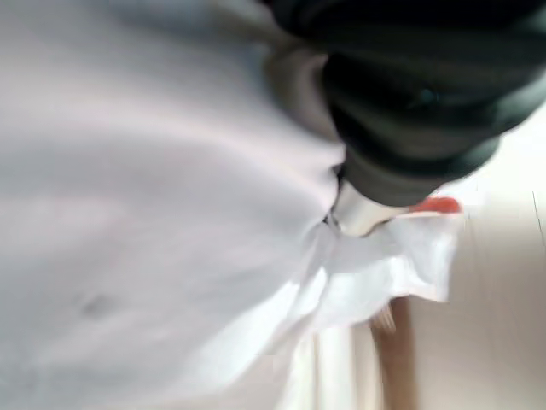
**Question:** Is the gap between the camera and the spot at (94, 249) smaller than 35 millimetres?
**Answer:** no

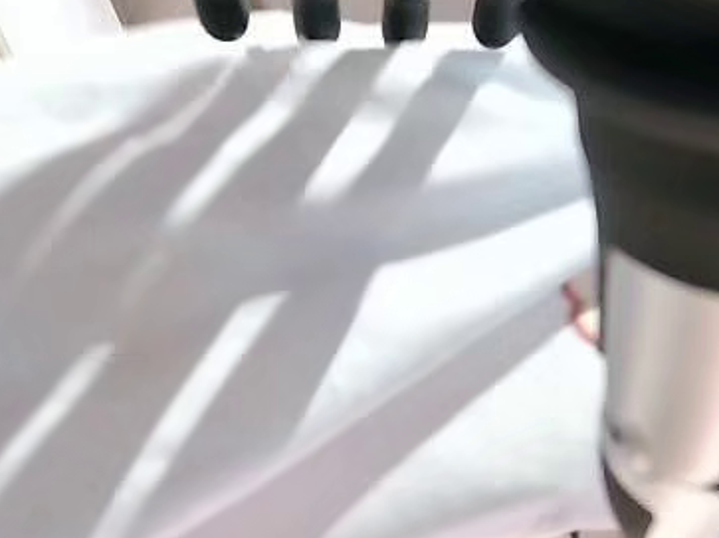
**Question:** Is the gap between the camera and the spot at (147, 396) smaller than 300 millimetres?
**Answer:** yes

